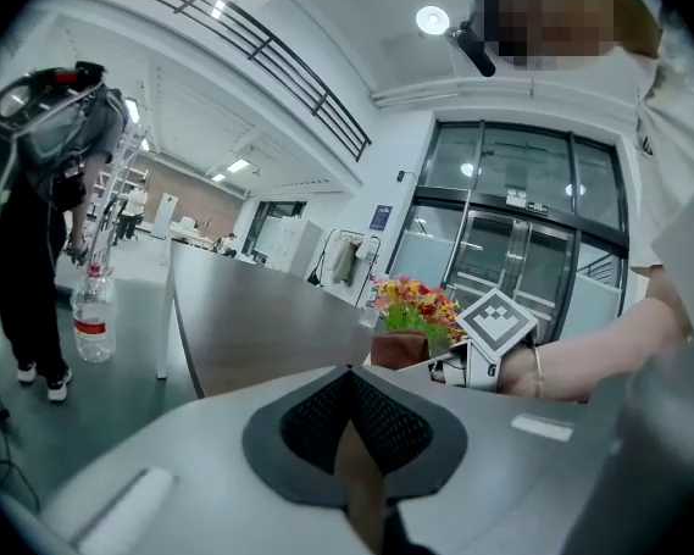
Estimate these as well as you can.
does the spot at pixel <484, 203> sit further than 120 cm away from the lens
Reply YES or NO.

YES.

